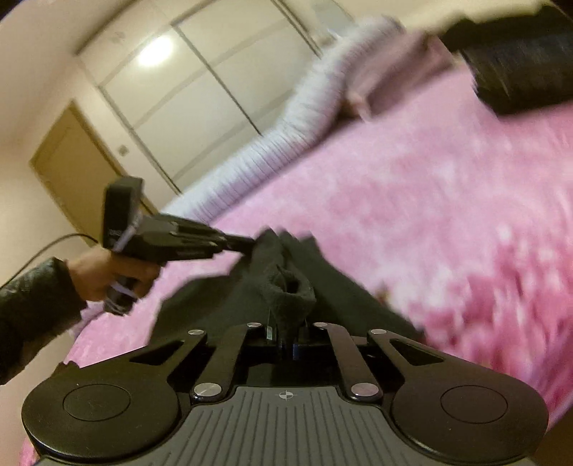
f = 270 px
Q: Along the camera's depth axis, how much farther is the door near (x=68, y=172) than pixel (x=331, y=115) (meters)?
A: 0.969
Q: Camera-wise, pixel (x=263, y=420) or pixel (x=181, y=170), which is closer?
A: pixel (x=263, y=420)
Q: Compute the depth of pixel (x=452, y=163) in camera coordinates. Answer in meters.
A: 0.310
